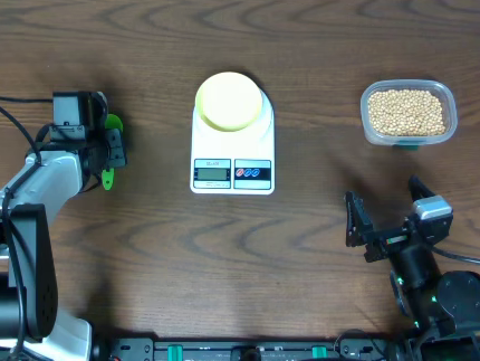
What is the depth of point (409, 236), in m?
0.68
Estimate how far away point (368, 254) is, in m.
0.72
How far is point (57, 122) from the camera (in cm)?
72.9
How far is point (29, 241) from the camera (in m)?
0.47
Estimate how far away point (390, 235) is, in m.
0.68
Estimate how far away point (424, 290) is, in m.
0.63
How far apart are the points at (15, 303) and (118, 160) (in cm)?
41.6
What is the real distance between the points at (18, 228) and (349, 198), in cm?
46.8
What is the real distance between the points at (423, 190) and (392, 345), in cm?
22.3
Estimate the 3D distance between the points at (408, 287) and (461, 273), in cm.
9.7
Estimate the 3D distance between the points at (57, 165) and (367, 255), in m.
0.44
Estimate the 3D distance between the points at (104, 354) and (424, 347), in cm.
43.6
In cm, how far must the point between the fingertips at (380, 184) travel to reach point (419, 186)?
5.4
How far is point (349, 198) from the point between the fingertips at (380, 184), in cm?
5.4
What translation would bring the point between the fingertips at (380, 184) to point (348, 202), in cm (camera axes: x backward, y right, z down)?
0.9, -4.9, 2.6
